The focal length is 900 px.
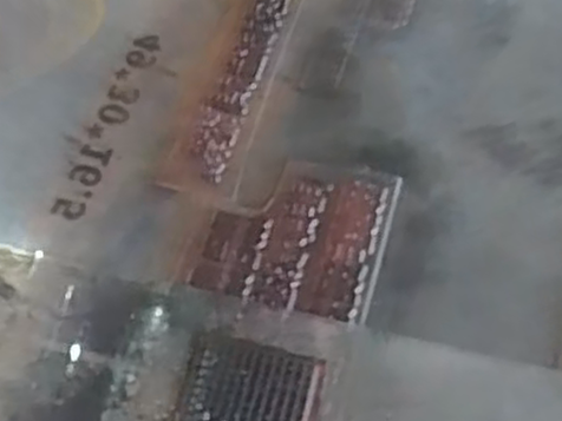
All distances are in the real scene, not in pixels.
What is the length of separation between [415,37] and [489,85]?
0.186ft

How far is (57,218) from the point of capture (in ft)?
1.599

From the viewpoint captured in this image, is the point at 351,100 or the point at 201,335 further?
the point at 351,100

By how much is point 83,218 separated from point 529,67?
10.71 inches

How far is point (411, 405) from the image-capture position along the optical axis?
42.5 cm

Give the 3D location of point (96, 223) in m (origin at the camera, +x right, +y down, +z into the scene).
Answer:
(-0.101, 0.007, 0.486)

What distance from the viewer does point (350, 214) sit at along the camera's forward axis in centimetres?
48.2

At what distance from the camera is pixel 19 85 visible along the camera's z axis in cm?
62.8

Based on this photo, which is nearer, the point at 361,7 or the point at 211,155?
the point at 211,155

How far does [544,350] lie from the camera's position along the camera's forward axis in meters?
0.445

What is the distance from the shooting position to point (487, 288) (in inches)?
18.33

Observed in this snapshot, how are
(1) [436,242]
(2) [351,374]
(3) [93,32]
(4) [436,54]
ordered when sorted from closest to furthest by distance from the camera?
(2) [351,374] → (1) [436,242] → (4) [436,54] → (3) [93,32]

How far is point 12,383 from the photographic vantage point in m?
0.431

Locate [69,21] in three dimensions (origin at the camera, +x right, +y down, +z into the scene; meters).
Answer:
(-0.149, -0.133, 0.623)

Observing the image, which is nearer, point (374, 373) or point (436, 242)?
point (374, 373)

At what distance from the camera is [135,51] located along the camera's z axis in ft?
1.800

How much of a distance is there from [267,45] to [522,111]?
0.154 metres

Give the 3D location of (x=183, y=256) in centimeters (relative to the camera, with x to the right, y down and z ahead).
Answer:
(-5.1, 2.4, 46.9)

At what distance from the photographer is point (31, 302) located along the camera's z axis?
45.2 centimetres

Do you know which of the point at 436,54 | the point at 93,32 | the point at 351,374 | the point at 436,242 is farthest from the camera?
the point at 93,32

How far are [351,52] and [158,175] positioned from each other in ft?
0.470

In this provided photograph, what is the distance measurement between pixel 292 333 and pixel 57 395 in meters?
0.118

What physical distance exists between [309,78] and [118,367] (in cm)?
20.7
